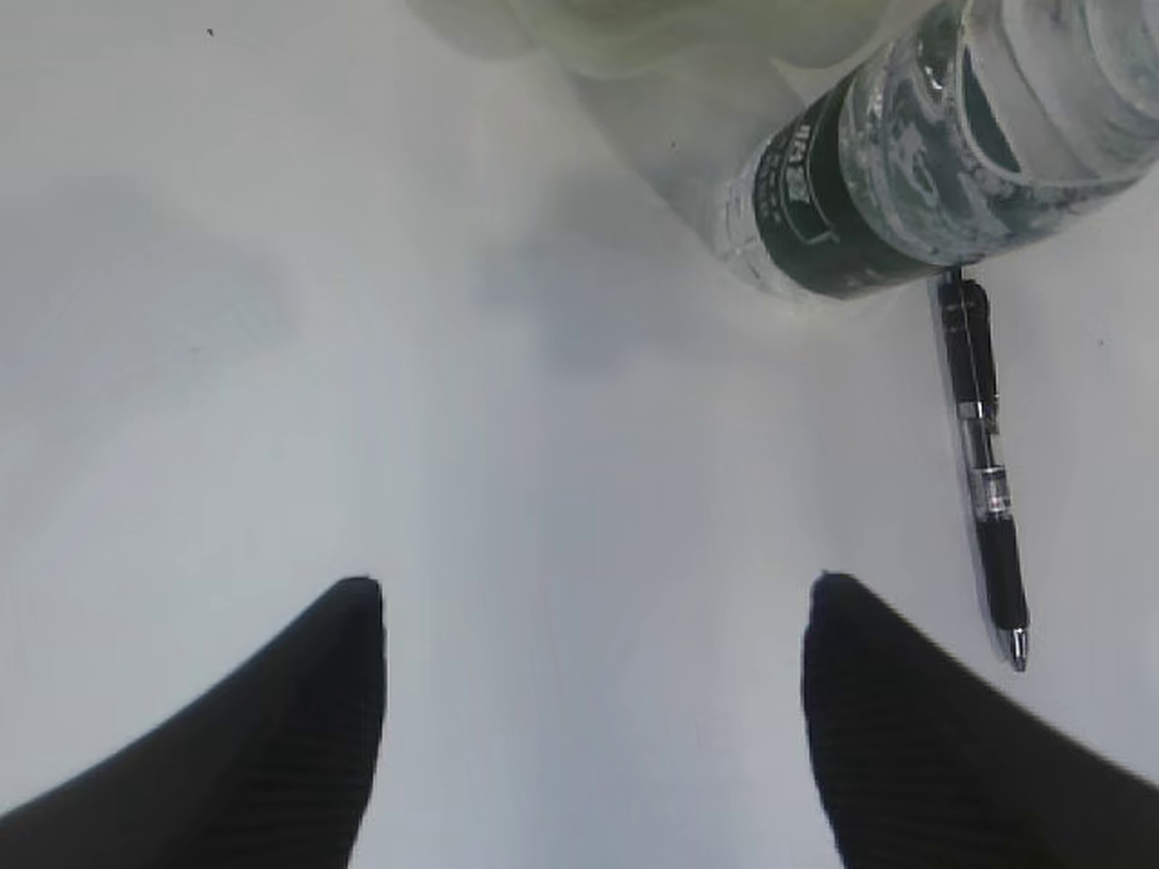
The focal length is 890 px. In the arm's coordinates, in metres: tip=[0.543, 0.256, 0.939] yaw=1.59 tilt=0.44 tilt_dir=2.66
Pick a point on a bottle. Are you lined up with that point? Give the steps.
Bottle: at (924, 163)
Spot straight below the gripper: (472, 514)
Error right in the image ≈ 0.082 m
Error up in the image ≈ 0.084 m
Image right, in the arm's axes = (cos(yaw), sin(yaw)) = (cos(1.59), sin(1.59)) = (-0.019, 1.000)
Image up, in the arm's axes = (-sin(yaw), cos(yaw)) = (-1.000, -0.019)
Move = error right · image right + error up · image up = 0.082 · (-0.019, 1.000) + 0.084 · (-1.000, -0.019) = (-0.086, 0.080) m
Goal = tip + move = (0.543, 0.256) + (-0.086, 0.080) = (0.457, 0.336) m
Distance to move = √((-0.086)² + 0.080²) = 0.117 m
Lined up (within 0.02 m)? 0.117 ≥ 0.02, so no
